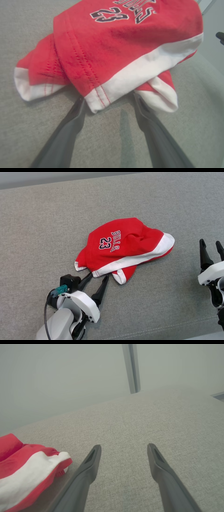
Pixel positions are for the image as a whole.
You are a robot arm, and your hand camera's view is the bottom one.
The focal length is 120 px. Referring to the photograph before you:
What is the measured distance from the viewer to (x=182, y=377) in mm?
622

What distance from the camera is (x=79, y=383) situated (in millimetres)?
585

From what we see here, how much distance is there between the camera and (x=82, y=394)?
61.8cm

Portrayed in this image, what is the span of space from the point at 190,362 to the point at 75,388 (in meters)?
0.624

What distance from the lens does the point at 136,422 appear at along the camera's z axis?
0.250 m

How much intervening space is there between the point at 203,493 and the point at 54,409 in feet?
2.280

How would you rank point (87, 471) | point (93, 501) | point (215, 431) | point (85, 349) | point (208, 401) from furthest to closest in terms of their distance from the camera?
1. point (85, 349)
2. point (208, 401)
3. point (215, 431)
4. point (93, 501)
5. point (87, 471)

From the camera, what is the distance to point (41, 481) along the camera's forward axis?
0.433 ft

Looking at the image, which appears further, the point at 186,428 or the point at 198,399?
the point at 198,399

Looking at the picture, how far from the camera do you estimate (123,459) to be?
0.618 ft

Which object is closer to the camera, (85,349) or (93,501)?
(93,501)

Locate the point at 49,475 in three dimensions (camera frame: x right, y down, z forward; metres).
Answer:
(-0.071, 0.054, 0.137)

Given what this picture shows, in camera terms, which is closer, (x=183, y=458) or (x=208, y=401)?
(x=183, y=458)

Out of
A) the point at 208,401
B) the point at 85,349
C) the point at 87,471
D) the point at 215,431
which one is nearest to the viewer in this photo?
the point at 87,471

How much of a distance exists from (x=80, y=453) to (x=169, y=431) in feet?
0.562

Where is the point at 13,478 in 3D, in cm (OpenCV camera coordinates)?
(-10.6, 5.4, 12.9)

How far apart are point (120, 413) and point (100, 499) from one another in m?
0.196

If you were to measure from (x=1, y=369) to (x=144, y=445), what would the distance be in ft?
2.182

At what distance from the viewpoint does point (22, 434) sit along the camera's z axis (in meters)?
0.345

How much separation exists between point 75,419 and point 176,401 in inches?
10.83

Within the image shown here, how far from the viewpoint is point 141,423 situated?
0.802ft

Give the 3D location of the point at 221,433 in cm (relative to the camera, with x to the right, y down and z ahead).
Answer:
(18.6, 0.9, 17.6)

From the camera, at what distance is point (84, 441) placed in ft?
0.798
